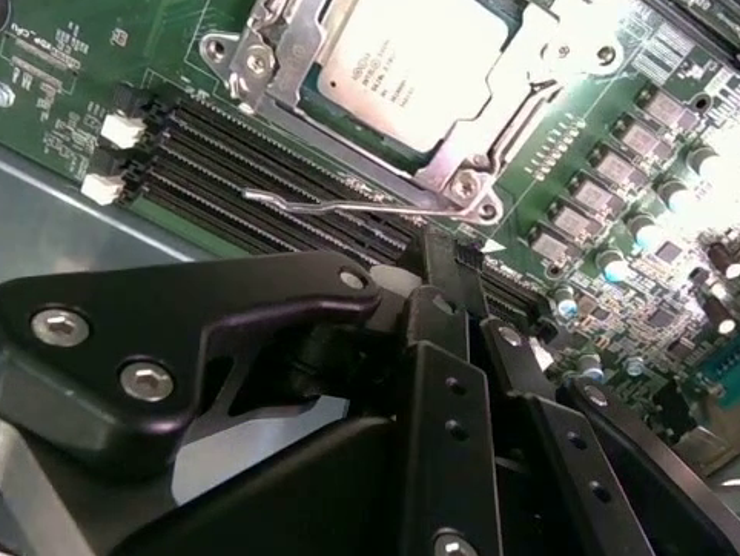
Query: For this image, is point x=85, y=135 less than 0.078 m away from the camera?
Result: No.
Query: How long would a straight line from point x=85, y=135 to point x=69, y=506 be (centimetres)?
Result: 15.7 cm.
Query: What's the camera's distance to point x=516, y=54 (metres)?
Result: 0.163 m.
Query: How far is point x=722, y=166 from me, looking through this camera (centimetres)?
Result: 17.2 cm.
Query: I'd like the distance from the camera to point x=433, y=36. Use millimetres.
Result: 162 mm.
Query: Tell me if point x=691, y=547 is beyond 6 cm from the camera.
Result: Yes.
